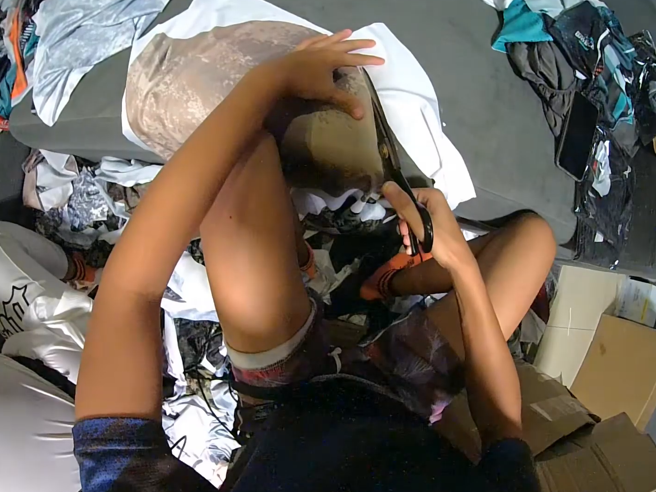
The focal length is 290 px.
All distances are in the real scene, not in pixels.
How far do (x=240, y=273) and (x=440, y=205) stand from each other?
230 millimetres

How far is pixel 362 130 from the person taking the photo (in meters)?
0.33

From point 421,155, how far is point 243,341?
1.057ft

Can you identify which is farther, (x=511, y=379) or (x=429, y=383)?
(x=429, y=383)

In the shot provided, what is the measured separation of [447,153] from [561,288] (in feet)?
3.29

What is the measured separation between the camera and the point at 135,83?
0.28 meters

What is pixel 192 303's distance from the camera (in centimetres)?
60.1

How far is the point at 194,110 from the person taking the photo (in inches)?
12.19

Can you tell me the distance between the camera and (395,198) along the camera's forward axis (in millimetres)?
286

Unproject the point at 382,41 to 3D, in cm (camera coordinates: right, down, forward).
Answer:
(7.9, -29.5, 32.9)

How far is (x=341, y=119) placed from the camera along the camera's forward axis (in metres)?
0.33

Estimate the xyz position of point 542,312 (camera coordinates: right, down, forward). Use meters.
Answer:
(0.763, 0.227, 0.779)

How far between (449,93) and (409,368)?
0.42 metres

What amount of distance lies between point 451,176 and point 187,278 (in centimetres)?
55.9

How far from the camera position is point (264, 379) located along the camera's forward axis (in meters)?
0.33

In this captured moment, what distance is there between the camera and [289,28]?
314mm

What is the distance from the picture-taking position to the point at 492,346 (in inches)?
10.93

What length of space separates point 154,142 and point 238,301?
0.870 feet

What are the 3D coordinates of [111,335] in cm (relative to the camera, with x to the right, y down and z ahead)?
(-15.3, 6.2, 15.1)

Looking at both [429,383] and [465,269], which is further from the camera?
[429,383]
